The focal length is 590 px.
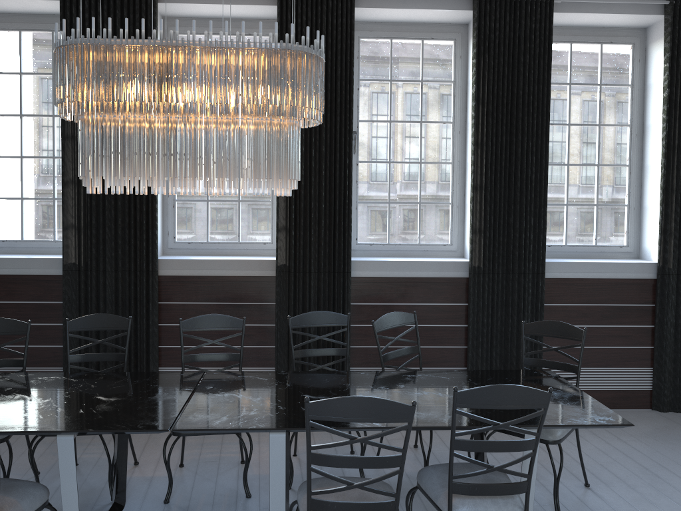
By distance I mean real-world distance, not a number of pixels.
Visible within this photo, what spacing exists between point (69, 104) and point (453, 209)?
327 centimetres

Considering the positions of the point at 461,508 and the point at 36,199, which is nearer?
the point at 461,508

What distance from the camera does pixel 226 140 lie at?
270 centimetres

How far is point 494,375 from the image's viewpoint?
3.31 m

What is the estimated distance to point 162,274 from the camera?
465 cm

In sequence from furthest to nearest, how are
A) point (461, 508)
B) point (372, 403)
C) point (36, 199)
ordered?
point (36, 199), point (461, 508), point (372, 403)

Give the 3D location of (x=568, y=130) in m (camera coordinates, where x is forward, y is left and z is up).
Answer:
(5.07, -1.96, 0.87)

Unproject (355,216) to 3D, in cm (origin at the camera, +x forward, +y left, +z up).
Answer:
(502, -13, 13)

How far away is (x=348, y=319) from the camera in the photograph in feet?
12.6

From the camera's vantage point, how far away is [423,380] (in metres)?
3.21

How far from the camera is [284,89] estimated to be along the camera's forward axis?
2.68 meters

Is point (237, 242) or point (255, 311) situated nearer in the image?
point (255, 311)

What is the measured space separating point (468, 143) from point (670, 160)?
1.58m

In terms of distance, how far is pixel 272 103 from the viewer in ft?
8.70

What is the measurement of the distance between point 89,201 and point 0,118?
3.96 ft

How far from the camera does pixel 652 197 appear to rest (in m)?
4.94

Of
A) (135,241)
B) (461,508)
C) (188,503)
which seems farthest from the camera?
(135,241)

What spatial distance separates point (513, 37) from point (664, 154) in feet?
5.00

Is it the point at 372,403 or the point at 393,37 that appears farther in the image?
the point at 393,37

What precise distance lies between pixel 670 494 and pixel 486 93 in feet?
9.72

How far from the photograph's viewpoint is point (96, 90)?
261 centimetres

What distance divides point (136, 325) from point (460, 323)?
2.57 meters

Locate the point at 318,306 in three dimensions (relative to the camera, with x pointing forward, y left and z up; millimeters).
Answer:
(4659, 171, -589)
